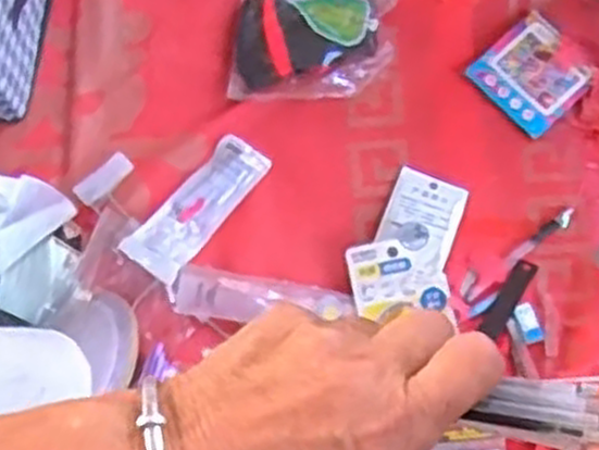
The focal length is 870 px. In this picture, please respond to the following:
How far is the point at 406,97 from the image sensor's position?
818 millimetres

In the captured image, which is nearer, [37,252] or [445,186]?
[37,252]

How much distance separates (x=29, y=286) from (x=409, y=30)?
1.367ft

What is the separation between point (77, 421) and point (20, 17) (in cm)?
57.4

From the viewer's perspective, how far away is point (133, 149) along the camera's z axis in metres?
0.803

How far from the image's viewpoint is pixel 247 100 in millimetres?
800

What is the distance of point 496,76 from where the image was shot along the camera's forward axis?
2.684 feet

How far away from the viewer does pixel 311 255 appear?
774 millimetres

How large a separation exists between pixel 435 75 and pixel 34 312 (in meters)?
0.421

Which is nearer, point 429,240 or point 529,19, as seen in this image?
point 429,240

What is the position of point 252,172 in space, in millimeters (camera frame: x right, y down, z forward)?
(-43, -48, 791)

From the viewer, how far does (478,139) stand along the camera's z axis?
2.654 ft

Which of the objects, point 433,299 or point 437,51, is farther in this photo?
point 437,51

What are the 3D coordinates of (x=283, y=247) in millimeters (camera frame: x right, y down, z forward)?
(-15, 20, 778)

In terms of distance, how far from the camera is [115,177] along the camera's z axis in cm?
77.7

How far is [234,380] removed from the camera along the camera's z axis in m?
0.280

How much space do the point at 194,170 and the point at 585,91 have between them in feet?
1.215

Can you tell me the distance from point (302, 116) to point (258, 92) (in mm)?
47

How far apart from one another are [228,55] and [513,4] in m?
0.279

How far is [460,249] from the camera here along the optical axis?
2.550 ft

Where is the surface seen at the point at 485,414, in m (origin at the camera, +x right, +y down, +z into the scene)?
(0.060, 0.061, 0.276)
